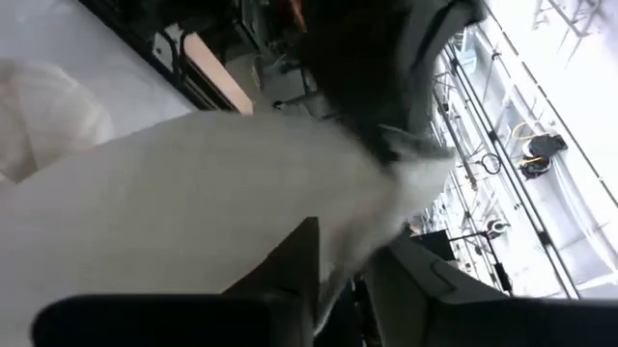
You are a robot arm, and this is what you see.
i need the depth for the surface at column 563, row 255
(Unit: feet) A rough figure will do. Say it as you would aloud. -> twelve feet
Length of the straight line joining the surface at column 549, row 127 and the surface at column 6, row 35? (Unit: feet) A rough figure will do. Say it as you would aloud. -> fifteen feet
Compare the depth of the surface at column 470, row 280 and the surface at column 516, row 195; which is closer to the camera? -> the surface at column 470, row 280
